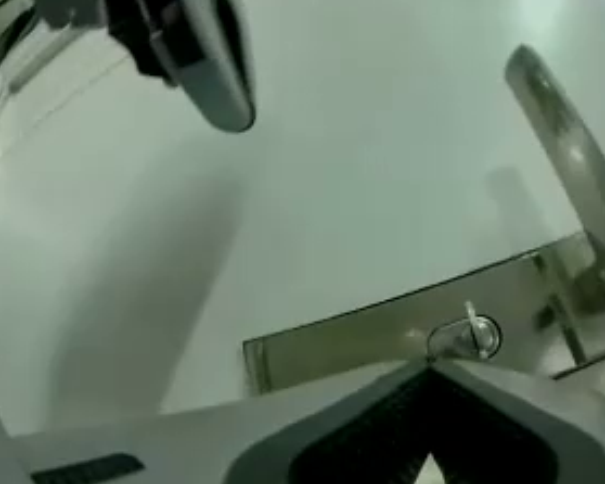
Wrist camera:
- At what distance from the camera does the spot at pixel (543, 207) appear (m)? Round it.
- 0.15 m
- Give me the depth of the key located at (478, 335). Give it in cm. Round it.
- 14 cm
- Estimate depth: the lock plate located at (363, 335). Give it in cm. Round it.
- 18 cm
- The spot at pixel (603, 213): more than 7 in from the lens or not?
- no
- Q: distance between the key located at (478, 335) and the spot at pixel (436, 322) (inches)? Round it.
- 1 in
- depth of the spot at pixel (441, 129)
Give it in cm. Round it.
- 20 cm
